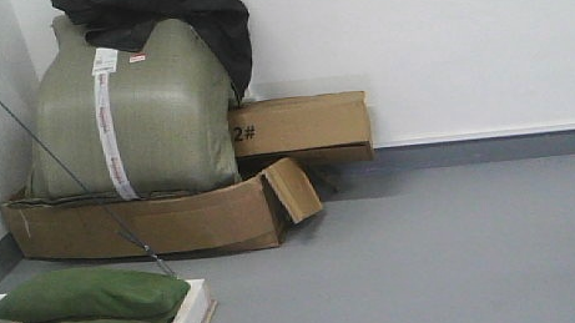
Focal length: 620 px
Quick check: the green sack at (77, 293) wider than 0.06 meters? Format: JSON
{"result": true}
